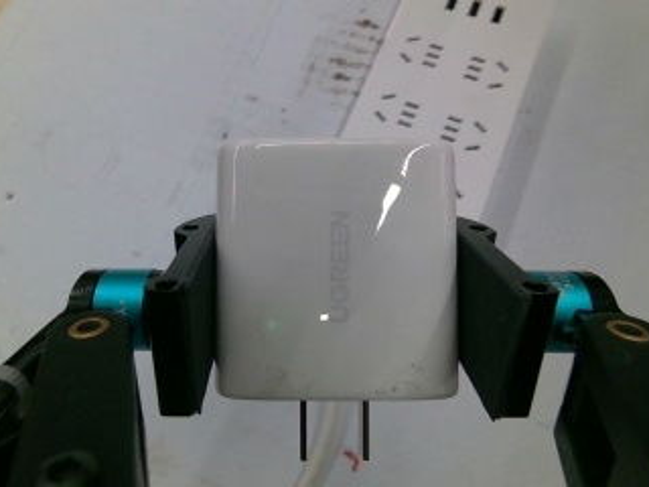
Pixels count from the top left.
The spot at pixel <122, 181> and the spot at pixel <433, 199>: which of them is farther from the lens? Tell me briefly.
The spot at pixel <122, 181> is further away.
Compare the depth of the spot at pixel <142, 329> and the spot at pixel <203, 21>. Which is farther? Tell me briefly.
The spot at pixel <203, 21>, I'd say.
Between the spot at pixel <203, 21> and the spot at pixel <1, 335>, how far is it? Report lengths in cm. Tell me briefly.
Straight line: 25 centimeters.
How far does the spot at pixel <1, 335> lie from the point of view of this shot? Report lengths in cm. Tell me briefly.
Close to 25 centimeters.
